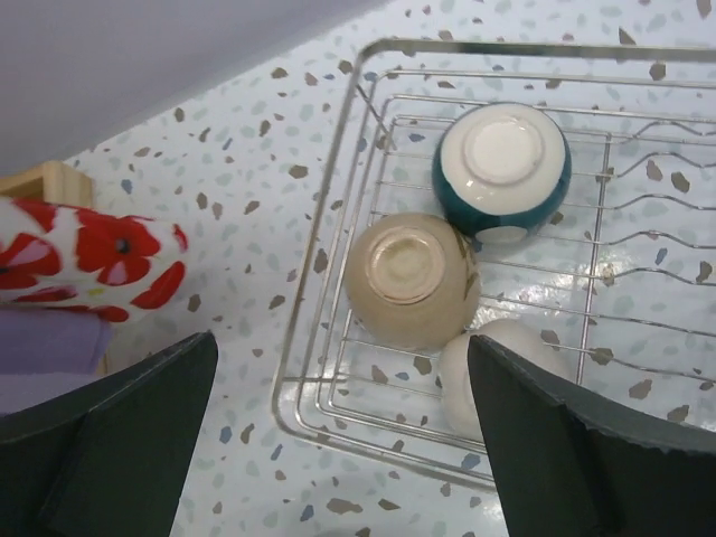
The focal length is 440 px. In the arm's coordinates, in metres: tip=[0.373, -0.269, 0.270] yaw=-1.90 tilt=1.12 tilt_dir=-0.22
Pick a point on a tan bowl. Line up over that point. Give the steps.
Tan bowl: at (411, 280)
Spot straight below the gripper: (415, 373)
Offset right in the image ≈ 0.007 m
Offset up in the image ≈ 0.063 m
Image right, in the arm's axes = (cos(yaw), sin(yaw)) = (cos(-1.90), sin(-1.90)) = (-0.323, -0.946)
Image up, in the arm's axes = (-sin(yaw), cos(yaw)) = (0.946, -0.323)
Move = offset right × image right + offset up × image up = 0.007 × (-0.323, -0.946) + 0.063 × (0.946, -0.323) = (0.057, -0.027) m
New position = tip + move = (0.373, -0.269) + (0.057, -0.027) = (0.430, -0.296) m
Length of the move = √(0.057² + (-0.027)²) = 0.063 m
Already lined up (within 0.02 m)? 0.063 ≥ 0.02, so no
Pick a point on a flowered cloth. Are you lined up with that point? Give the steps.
Flowered cloth: at (90, 252)
Spot straight below the gripper: (415, 373)
Offset right in the image ≈ -0.175 m
Offset up in the image ≈ 0.065 m
Image right, in the arm's axes = (cos(yaw), sin(yaw)) = (cos(-1.90), sin(-1.90)) = (-0.323, -0.946)
Image up, in the arm's axes = (-sin(yaw), cos(yaw)) = (0.946, -0.323)
Move = offset right × image right + offset up × image up = -0.175 × (-0.323, -0.946) + 0.065 × (0.946, -0.323) = (0.118, 0.145) m
New position = tip + move = (0.373, -0.269) + (0.118, 0.145) = (0.491, -0.124) m
Length of the move = √(0.118² + 0.145²) = 0.187 m
Lined up (within 0.02 m)? 0.187 ≥ 0.02, so no
